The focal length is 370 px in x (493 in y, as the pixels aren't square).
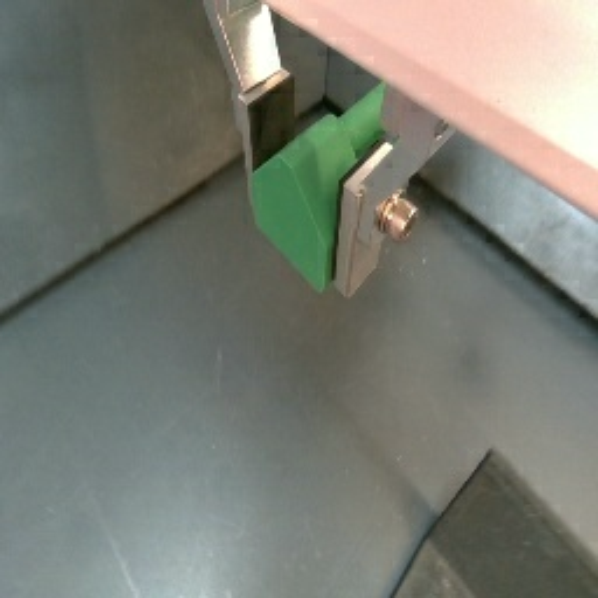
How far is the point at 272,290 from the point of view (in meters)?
0.221

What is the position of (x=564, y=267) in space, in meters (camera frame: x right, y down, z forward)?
(0.167, -0.014, 0.221)

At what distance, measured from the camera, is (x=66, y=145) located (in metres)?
0.205

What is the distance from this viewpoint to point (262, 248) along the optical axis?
23.6cm

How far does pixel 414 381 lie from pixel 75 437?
175mm

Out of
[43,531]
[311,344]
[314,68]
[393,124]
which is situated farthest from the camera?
[314,68]

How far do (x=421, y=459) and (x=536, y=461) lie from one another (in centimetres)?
6.0

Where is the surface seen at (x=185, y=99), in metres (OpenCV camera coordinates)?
(-0.070, -0.099, 0.239)

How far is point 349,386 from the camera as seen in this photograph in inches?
7.71

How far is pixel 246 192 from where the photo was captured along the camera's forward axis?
25.8cm

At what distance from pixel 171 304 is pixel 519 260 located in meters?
0.221

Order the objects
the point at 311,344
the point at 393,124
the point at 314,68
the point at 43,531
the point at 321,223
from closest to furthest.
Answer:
the point at 393,124 → the point at 321,223 → the point at 43,531 → the point at 311,344 → the point at 314,68

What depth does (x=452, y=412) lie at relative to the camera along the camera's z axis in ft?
0.632

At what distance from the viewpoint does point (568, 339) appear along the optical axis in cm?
21.8

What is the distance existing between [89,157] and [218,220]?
3.14 inches

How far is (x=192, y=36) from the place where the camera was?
23.8 cm

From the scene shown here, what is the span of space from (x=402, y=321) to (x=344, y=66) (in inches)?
6.71

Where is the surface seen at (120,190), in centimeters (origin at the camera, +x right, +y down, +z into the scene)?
(-10.5, -5.0, 22.2)

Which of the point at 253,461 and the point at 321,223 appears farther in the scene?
the point at 253,461

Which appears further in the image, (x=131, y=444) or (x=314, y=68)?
(x=314, y=68)

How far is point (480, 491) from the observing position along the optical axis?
147 millimetres

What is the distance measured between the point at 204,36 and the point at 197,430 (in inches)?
7.55

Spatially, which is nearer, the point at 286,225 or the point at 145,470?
the point at 286,225
